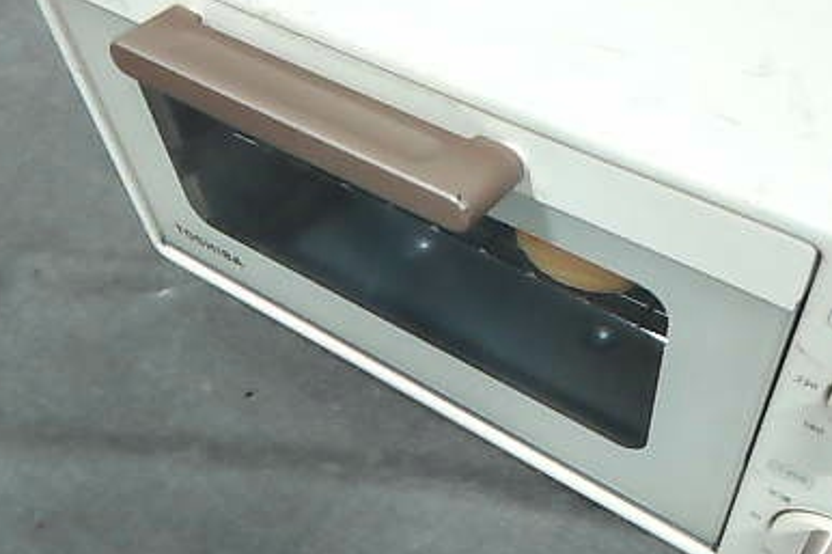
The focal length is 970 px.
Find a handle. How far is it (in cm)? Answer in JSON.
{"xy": [445, 175], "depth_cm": 25.6}
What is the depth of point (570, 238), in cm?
27.6
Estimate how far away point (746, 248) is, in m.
0.237
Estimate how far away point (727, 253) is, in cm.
24.1
